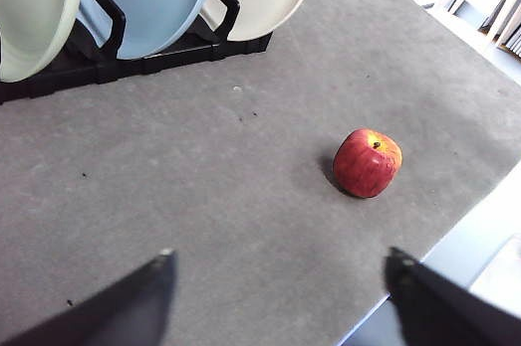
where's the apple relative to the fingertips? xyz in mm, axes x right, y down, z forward [89, -38, 340]
